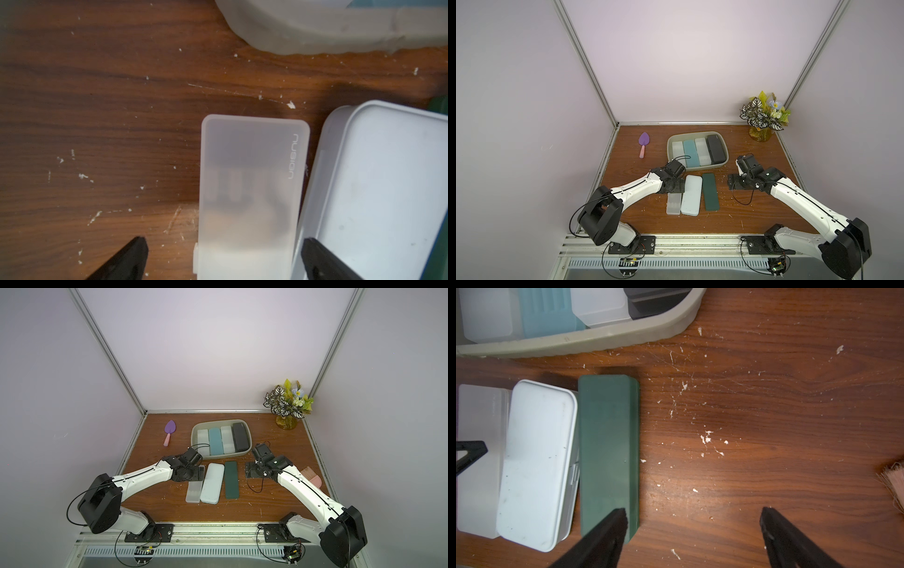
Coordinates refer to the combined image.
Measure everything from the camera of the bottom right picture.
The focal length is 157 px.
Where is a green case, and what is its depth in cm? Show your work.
Position in the image: (606, 446)
Edge pixels: (579, 459), (639, 459)
Span in pixels = 639 - 579 = 60 px
Physical span ≈ 7.6 cm
Distance from the camera = focal length * physical span / span in pixels = 157 * 7.6 / 60 = 19.9 cm
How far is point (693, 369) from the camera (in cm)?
20.6
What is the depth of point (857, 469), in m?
0.190
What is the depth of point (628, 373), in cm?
21.7
